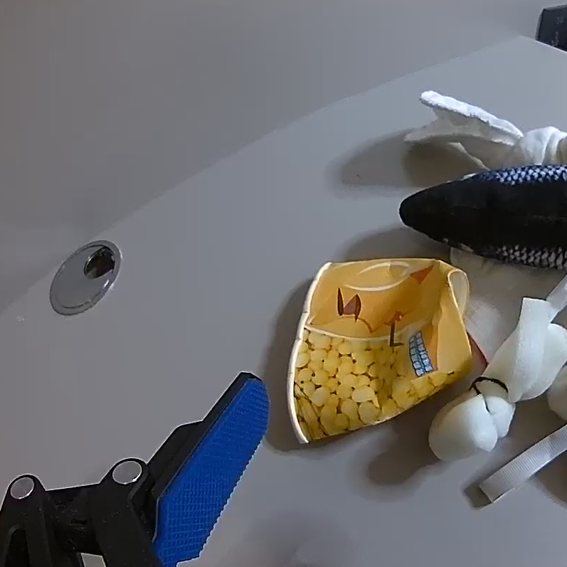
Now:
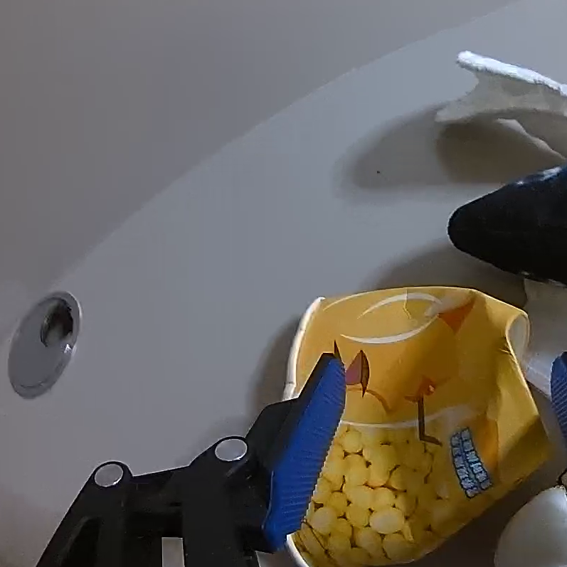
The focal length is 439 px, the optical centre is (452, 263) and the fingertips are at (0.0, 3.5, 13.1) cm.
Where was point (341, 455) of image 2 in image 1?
[337, 356]
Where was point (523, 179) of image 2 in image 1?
[451, 179]
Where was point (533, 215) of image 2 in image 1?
[450, 200]
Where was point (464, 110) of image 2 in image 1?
[424, 134]
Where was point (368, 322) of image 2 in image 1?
[362, 278]
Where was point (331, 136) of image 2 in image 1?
[326, 146]
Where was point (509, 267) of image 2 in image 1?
[437, 236]
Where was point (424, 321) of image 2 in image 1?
[400, 278]
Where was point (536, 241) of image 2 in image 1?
[450, 216]
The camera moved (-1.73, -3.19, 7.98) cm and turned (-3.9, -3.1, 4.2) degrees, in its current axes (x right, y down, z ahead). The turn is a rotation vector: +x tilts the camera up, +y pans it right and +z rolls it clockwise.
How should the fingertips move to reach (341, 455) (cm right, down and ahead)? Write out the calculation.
Match in image 1: (337, 356)
Lens distortion: too large to triangulate
Depth ≈ 11.6 cm
Right of the camera ≈ -3.2 cm
Down from the camera ≈ 5.6 cm
Offset = (right, down, depth) - fingertips = (-3.2, 5.6, 11.6) - (0.0, 3.5, 13.1) = (-3.2, 2.1, -1.5) cm
If I closed now, would that point be between the fingertips? maybe
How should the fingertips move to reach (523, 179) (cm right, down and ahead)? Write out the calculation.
Match in image 1: (451, 179)
Lens distortion: small
Corrected for the turn = (451, 179) rotated by (3.9, 3.1, -4.2) degrees = (468, 147)
Disparity in x = 468 - 523 = -55 px
Pixels from centre = 468 - 452 = 16 px
Depth = (focal length × move right - pixels from centre × move ahead) / disparity = (439 × (-1.73) - 16 × 7.98) / (-55) = (-759.47 - 127.68) / (-55) = -887.15 / (-55) = 16.1 cm
Right of the camera = (x - centre x) × depth / focal length = (523 - 452) × 16.1 / 439 = 2.6 cm
Down from the camera = (y - centre y) × depth / focal length = (179 - 263) × 16.1 / 439 = -3.1 cm
Offset = (right, down, depth) - fingertips = (2.6, -3.1, 16.1) - (0.0, 3.5, 13.1) = (2.6, -6.6, 3.0) cm
If I closed now, would that point be between the fingertips? no
